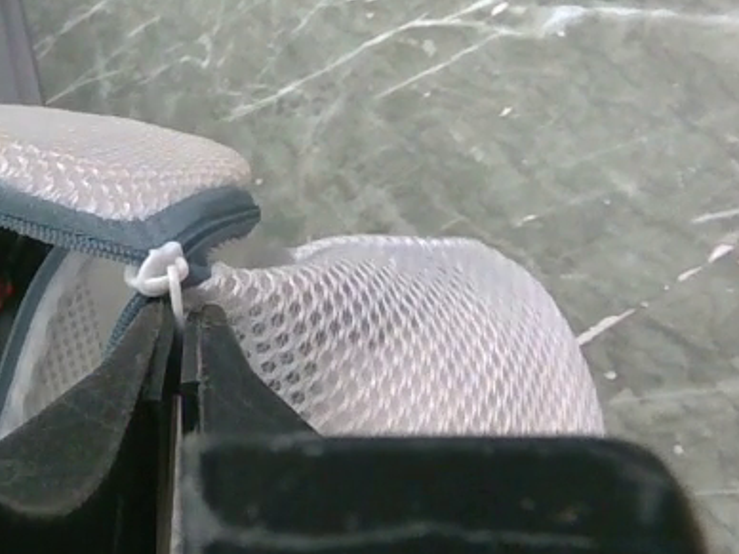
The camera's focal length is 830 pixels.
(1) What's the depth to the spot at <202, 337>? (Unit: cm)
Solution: 12.1 centimeters
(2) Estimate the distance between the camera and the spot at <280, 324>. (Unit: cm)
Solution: 14.6 centimeters
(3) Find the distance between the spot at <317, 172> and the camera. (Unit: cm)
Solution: 37.2 centimeters
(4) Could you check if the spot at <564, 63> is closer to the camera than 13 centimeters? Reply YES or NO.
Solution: NO
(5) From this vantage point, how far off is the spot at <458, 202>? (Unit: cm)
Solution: 32.9 centimeters
